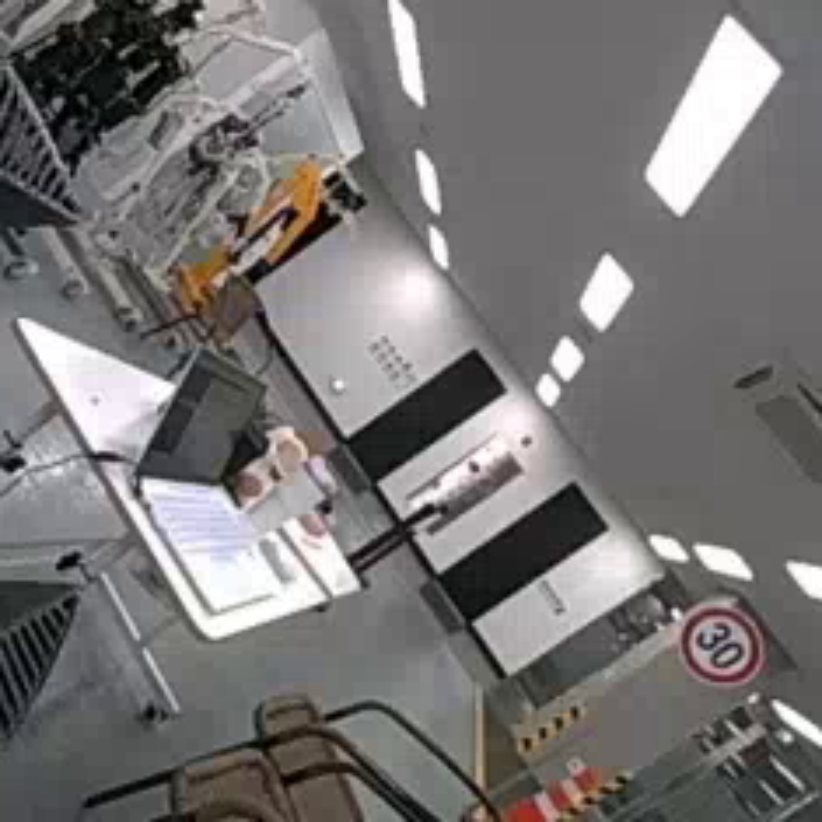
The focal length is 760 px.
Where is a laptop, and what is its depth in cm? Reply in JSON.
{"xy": [211, 533], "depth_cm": 130.8}
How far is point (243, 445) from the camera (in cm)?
153.8
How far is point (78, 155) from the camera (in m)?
3.39
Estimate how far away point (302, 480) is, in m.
1.63
